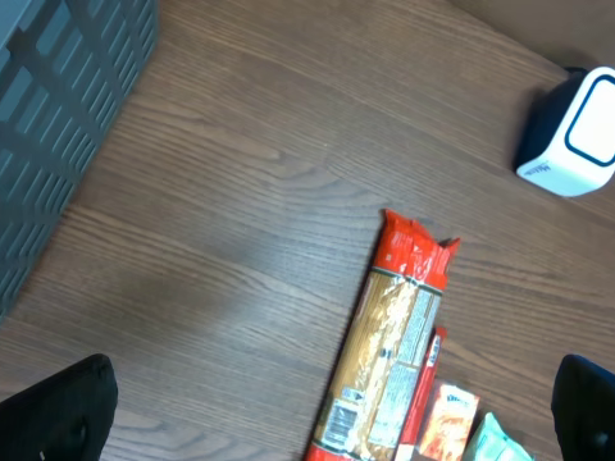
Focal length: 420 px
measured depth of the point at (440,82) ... 47.8 centimetres
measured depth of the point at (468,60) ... 48.8 centimetres
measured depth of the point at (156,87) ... 41.0 centimetres
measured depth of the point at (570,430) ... 7.9 centimetres
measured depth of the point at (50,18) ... 19.2 centimetres
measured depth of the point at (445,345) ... 46.1 centimetres
